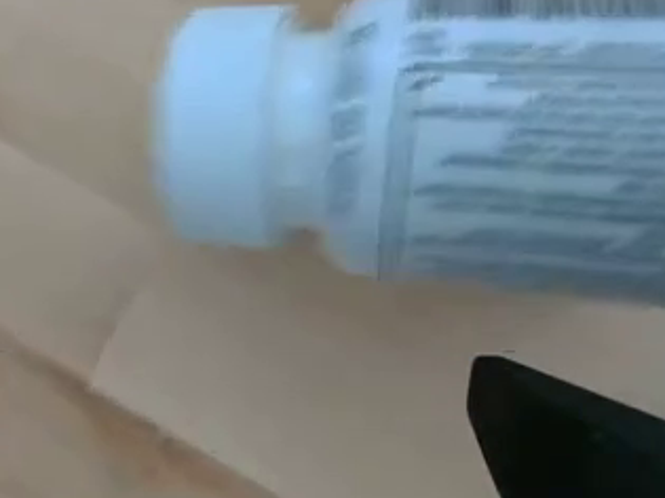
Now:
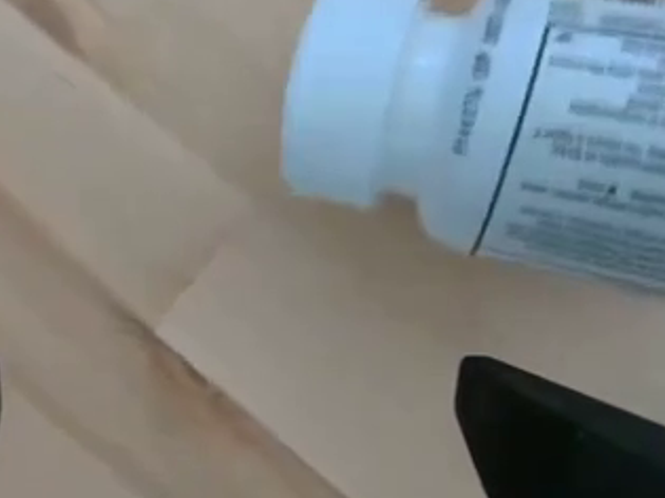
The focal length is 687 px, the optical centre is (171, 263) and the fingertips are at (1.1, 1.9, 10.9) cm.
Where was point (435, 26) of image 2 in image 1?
[303, 45]
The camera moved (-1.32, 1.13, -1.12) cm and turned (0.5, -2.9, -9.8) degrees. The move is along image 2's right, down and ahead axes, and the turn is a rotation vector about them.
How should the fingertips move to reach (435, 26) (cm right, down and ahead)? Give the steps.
Match in image 1: (303, 45)
Lens distortion: small
Corrected for the turn = (303, 45) rotated by (-0.5, 2.9, 9.8) degrees = (374, 78)
Parallax in x = 374 - 435 = -61 px
Pixels from centre = 374 - 171 = 203 px
Depth = (focal length * move right - pixels from centre * move ahead) / parallax = (687 * (-1.32) - 203 * (-1.12)) / (-61) = (-906.84 - (-227.36)) / (-61) = -679.48 / (-61) = 11.1 cm
Right of the camera = (x - centre x) * depth / focal length = (435 - 171) * 11.1 / 687 = 4.3 cm
Down from the camera = (y - centre y) * depth / focal length = (26 - 263) * 11.1 / 687 = -3.8 cm
Offset = (right, down, depth) - fingertips = (4.3, -3.8, 11.1) - (1.1, 1.9, 10.9) = (3.2, -5.7, 0.2) cm
Between the fingers? no
